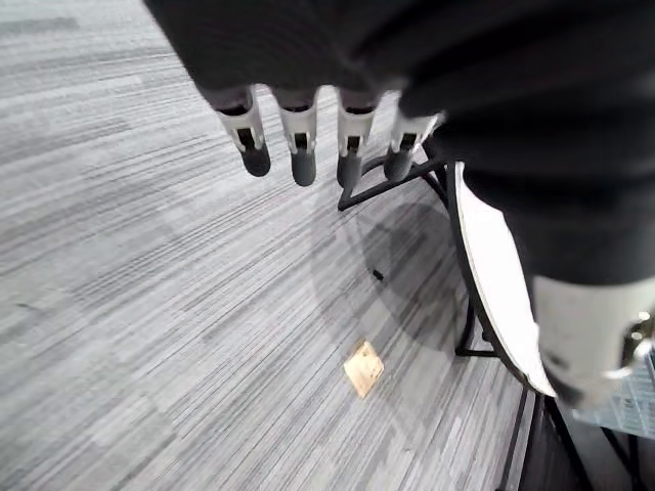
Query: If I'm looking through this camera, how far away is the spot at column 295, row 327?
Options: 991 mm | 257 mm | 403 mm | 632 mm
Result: 632 mm
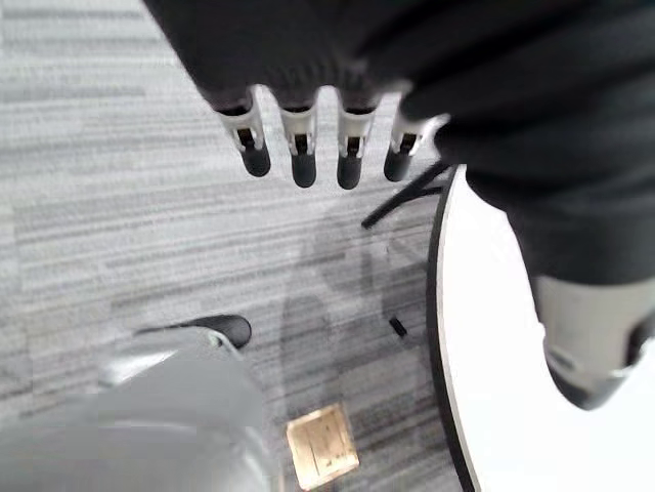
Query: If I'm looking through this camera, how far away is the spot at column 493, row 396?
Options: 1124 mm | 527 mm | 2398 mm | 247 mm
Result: 247 mm
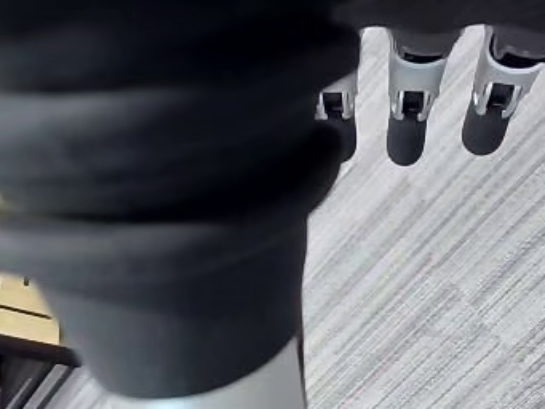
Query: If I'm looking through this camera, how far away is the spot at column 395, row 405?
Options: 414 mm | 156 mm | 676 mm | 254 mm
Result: 676 mm
